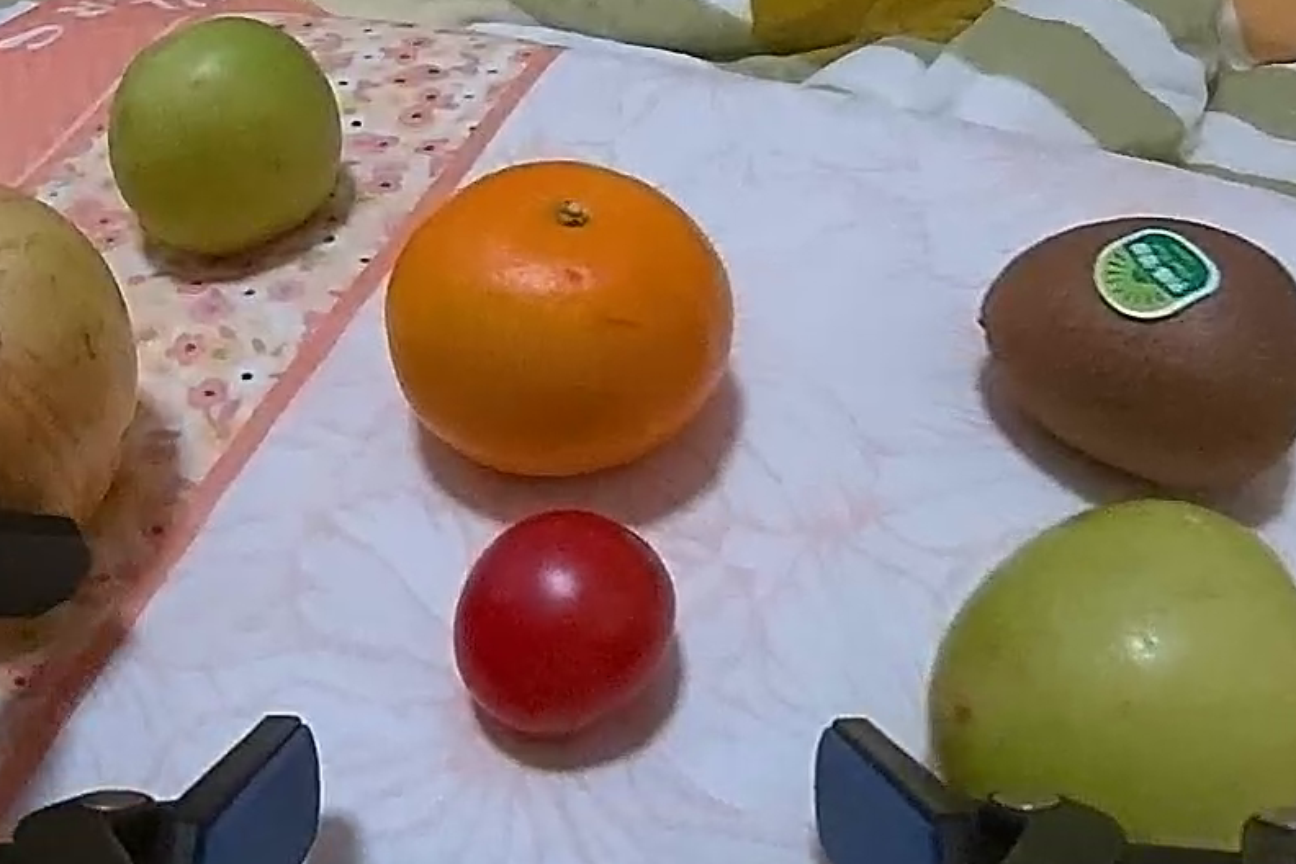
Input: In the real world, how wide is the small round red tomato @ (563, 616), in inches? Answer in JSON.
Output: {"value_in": 1.3}
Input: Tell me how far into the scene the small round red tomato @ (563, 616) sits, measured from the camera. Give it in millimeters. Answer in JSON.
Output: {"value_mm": 168}
